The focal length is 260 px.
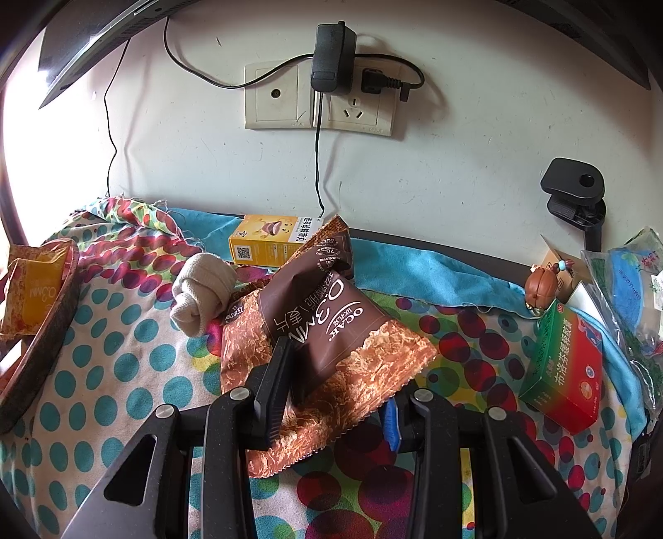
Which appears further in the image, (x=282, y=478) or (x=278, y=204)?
(x=278, y=204)

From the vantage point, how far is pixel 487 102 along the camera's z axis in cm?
18.0

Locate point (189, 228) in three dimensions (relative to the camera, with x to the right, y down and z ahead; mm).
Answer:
(-174, -66, 277)

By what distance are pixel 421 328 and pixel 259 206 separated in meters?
0.253

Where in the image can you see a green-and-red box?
(563, 368)

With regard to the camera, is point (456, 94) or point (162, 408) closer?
point (162, 408)

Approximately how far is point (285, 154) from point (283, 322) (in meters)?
0.226

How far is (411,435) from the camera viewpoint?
6.4 centimetres

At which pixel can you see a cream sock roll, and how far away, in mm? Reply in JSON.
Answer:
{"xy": [203, 290], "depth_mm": 159}

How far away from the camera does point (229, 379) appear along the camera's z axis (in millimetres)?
124

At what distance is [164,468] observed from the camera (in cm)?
4.1

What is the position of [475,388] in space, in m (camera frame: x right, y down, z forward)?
(0.102, 0.075, 0.147)

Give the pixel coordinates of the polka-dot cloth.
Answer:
(116, 373)

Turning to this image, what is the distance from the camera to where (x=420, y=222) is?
0.289m

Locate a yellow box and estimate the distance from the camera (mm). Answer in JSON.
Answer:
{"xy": [273, 238], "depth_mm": 221}

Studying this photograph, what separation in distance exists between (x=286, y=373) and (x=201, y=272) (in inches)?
4.26

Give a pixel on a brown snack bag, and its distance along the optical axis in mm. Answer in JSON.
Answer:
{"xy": [327, 331], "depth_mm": 109}

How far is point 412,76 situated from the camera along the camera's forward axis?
184mm

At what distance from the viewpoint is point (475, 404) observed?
0.138m

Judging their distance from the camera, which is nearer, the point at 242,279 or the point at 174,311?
the point at 174,311

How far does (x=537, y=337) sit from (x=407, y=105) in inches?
10.38

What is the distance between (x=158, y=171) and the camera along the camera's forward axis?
1.015ft
